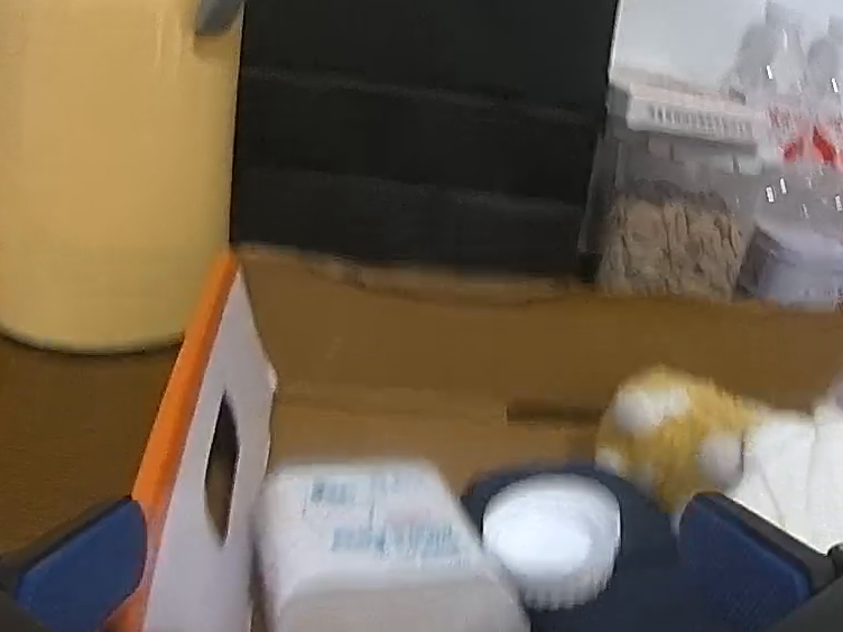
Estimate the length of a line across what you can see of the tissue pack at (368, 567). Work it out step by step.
True size ≈ 6.8 cm
Edges: (260, 567), (501, 567)
Apparent size = 501 - 260 = 241 px
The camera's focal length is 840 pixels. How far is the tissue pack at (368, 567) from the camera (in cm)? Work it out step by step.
Depth = focal length * true size / apparent size = 840 * 6.8 / 241 = 23.7 cm
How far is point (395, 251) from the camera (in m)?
0.547
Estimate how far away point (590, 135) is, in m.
0.524
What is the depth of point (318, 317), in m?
0.371
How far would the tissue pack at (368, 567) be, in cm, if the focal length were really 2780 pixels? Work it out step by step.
Depth = focal length * true size / apparent size = 2780 * 6.8 / 241 = 78.4 cm
